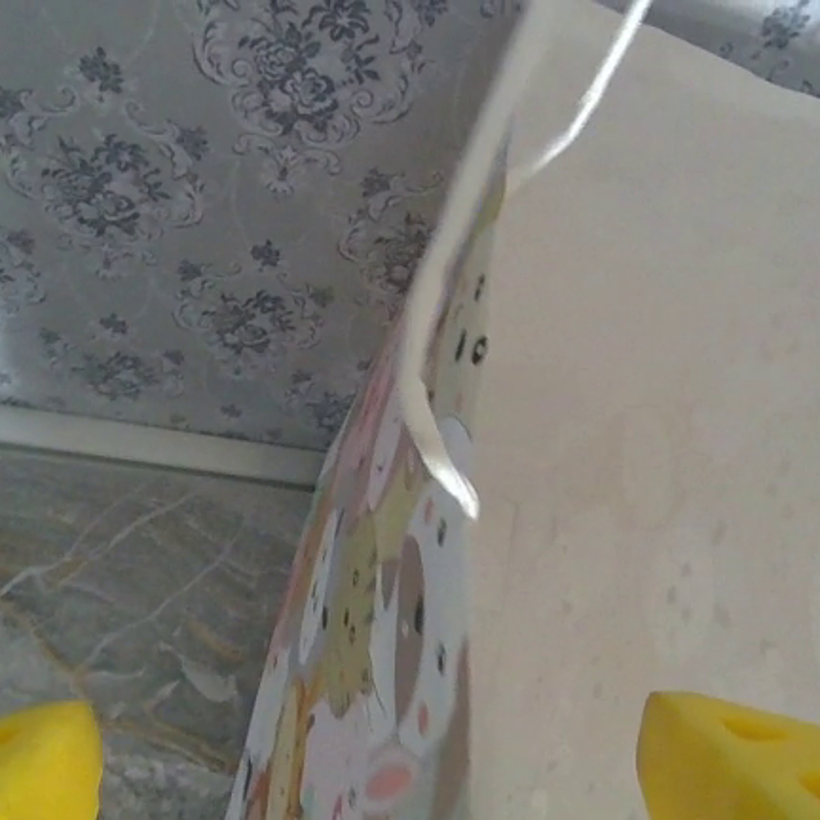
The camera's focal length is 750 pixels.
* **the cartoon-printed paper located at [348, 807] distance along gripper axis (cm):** 3.6
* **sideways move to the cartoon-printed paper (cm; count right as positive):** -0.3
